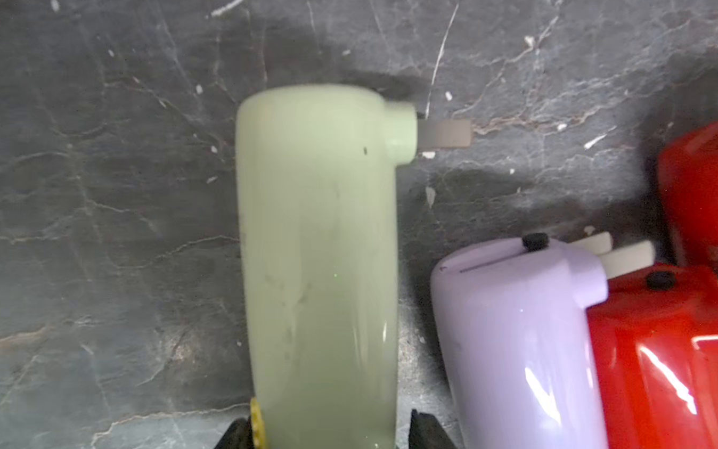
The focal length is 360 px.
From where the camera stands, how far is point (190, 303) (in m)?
0.099

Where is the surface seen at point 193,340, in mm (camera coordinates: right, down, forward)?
(-49, 32, 101)

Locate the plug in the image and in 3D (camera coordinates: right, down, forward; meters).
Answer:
[444, 132], at (0.024, -0.024, 0.105)

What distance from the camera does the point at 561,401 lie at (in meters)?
0.090

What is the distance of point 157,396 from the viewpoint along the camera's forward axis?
0.101 meters

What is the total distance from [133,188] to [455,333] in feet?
0.299

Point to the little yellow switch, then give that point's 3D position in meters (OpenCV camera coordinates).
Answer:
[258, 433], at (-0.020, 0.038, 0.067)

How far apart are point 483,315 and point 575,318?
22mm

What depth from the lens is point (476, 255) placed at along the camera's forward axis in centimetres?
9.7

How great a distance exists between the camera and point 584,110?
11.2 centimetres

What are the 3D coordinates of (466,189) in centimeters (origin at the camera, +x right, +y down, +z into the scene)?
(3.1, -0.9, 10.9)

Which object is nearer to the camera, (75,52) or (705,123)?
(75,52)

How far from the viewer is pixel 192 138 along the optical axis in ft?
0.303

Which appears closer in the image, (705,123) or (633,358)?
(633,358)

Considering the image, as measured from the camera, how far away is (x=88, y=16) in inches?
3.29

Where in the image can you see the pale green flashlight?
(315, 264)

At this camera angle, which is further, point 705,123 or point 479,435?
point 705,123

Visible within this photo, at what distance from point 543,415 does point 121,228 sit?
0.118 metres

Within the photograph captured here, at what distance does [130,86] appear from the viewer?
88 millimetres
